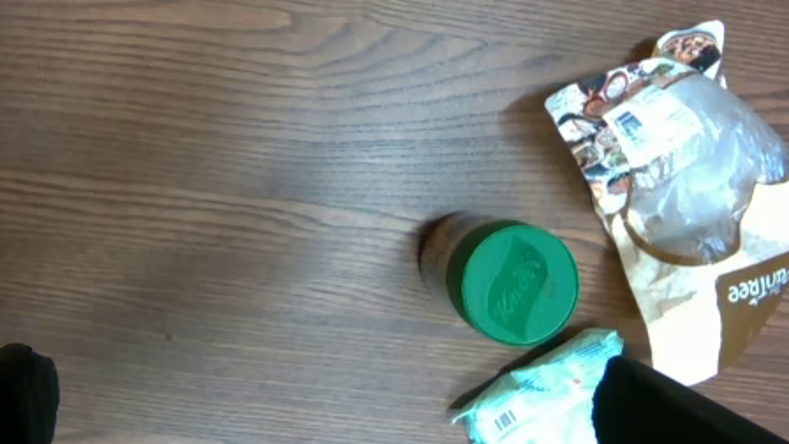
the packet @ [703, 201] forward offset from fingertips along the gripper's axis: 0.245 meters
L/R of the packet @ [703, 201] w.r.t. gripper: right
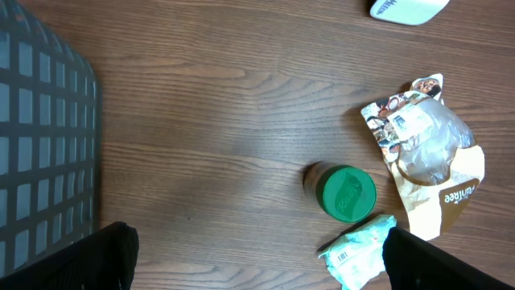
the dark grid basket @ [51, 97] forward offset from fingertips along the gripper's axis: 0.146 meters
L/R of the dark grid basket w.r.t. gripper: left
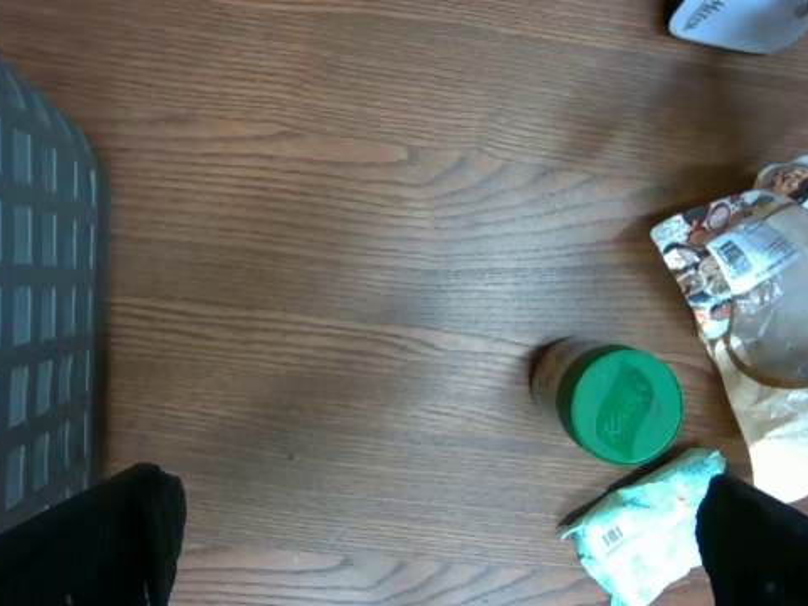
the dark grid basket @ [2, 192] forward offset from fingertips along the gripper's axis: 0.148 meters
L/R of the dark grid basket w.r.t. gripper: left
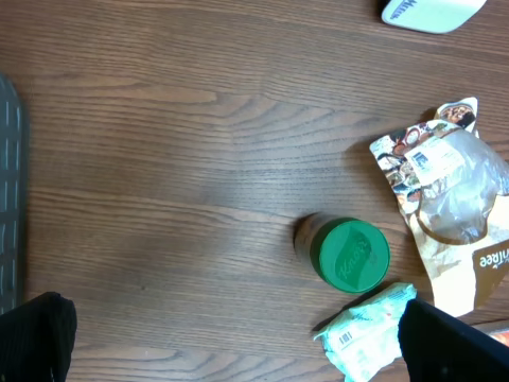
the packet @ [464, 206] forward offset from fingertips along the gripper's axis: 0.245 meters
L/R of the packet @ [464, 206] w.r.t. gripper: right
